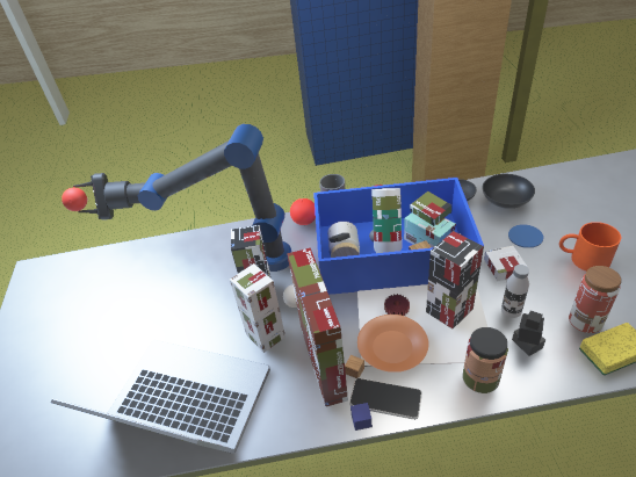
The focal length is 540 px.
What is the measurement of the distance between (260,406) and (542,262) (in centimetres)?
77.1

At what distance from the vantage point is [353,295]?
4.341 ft

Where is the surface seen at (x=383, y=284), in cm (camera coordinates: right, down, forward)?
(16.0, 11.4, 131.7)

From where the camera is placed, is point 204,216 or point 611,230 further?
point 204,216

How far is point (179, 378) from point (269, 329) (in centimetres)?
22.9

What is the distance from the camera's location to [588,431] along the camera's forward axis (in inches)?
72.96

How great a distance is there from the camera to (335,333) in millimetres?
952

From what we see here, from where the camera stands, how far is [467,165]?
104.57 inches

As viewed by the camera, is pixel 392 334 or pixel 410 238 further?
pixel 410 238

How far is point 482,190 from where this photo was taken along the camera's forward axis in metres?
1.569

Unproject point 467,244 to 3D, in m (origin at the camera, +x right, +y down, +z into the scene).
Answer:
(0.309, 0.012, 1.126)

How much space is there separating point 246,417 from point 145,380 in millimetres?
259

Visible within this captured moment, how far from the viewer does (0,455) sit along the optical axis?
108.7cm

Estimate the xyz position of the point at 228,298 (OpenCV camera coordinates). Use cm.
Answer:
(-22.9, 15.4, 135.2)

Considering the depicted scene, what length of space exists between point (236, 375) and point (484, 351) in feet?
1.719

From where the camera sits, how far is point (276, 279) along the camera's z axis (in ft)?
4.550

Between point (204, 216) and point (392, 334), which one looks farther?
point (204, 216)

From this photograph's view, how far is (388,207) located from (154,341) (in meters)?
0.643

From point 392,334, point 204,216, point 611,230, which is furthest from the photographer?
point 204,216

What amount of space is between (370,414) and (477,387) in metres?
0.225

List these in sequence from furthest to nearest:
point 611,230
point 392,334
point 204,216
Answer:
1. point 204,216
2. point 611,230
3. point 392,334

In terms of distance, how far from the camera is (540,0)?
2.408m

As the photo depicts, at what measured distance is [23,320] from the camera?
4.459 ft
